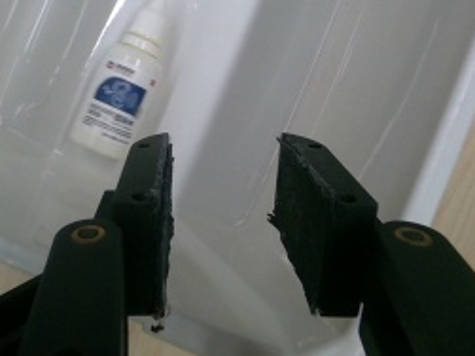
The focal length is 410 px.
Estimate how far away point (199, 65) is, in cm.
22.7
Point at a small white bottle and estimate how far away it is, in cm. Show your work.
Location: (129, 71)
Endpoints: (100, 62), (156, 87)
Apparent size = sqrt((156 - 100)**2 + (87 - 62)**2) = 61 px
Real size ~ 3.3 cm
Distance = focal length * real size / apparent size = 410 * 3.3 / 61 = 22.2 cm
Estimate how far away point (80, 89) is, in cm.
22.7
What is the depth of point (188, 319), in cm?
8.0
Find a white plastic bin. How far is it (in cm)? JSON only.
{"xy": [290, 67], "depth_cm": 22.8}
